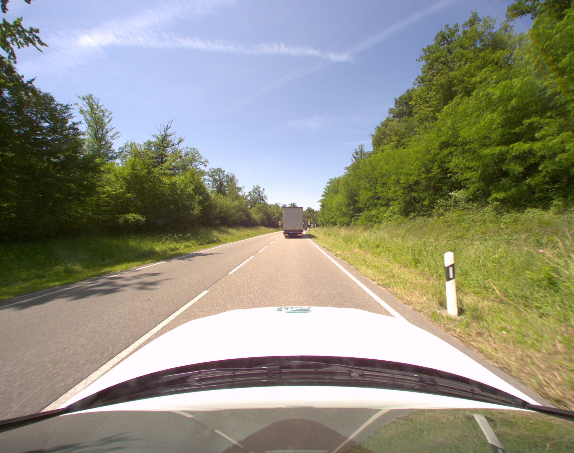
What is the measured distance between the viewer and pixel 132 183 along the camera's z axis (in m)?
19.0

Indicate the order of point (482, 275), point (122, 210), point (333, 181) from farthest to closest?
1. point (333, 181)
2. point (122, 210)
3. point (482, 275)

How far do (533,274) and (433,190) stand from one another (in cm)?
1235

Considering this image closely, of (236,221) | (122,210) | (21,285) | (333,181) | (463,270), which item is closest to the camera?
(463,270)

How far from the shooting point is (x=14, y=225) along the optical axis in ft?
35.1

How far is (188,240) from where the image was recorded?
69.9ft

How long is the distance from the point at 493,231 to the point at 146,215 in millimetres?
22812

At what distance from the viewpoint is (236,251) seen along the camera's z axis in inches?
528

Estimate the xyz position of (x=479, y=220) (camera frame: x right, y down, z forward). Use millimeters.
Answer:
(9010, -242, 10259)

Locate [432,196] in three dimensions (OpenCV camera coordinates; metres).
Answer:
(9.61, -1.96, 14.59)

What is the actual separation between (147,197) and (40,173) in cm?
784

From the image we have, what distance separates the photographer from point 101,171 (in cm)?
1186

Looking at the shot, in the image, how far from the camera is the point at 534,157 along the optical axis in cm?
838

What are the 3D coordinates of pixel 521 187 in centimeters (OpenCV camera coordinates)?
(957, -154, 892)

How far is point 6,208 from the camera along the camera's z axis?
9.95m

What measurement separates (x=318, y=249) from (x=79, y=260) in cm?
1250

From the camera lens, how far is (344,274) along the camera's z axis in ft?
21.7

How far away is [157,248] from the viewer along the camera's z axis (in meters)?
14.1

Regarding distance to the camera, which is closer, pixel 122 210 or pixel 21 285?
pixel 21 285

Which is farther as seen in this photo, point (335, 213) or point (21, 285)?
point (335, 213)

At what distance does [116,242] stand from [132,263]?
7151 millimetres

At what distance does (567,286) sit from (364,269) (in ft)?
13.7

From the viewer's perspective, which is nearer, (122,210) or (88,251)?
(88,251)
